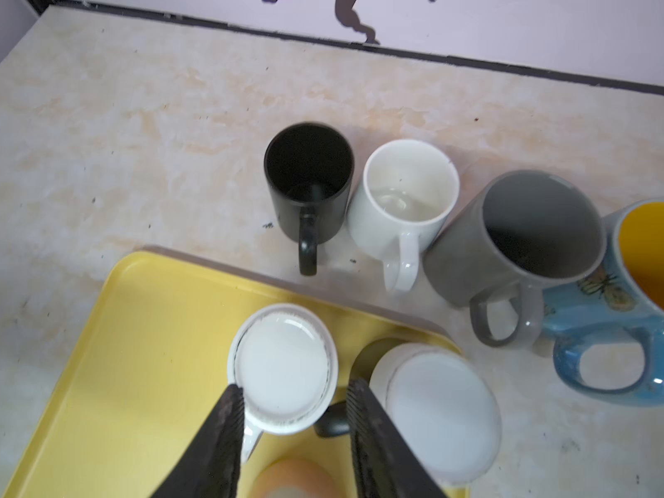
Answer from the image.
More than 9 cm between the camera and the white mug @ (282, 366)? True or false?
true
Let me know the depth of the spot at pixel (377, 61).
approximately 41.2 cm
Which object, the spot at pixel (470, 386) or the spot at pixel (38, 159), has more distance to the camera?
the spot at pixel (38, 159)
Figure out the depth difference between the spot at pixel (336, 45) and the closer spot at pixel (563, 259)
approximately 20.3 cm
